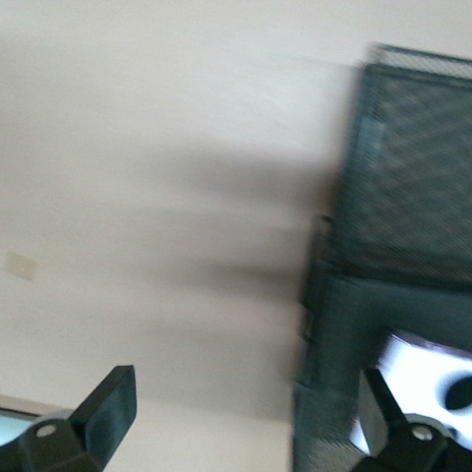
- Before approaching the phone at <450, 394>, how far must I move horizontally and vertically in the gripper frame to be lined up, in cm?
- Right: 12.0 cm / down: 4.6 cm
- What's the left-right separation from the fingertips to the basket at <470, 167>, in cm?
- Right: 18.5 cm
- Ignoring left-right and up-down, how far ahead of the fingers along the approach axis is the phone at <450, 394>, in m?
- About 0.065 m
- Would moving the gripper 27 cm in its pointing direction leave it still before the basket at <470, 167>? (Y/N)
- N
